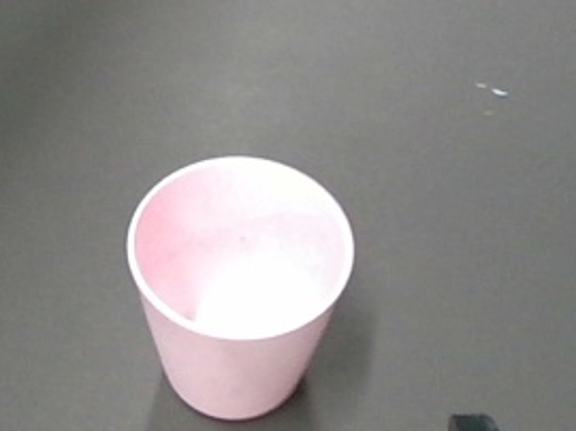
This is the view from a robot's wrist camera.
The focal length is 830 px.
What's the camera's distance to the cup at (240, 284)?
34.0cm

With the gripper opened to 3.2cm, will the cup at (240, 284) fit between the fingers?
no

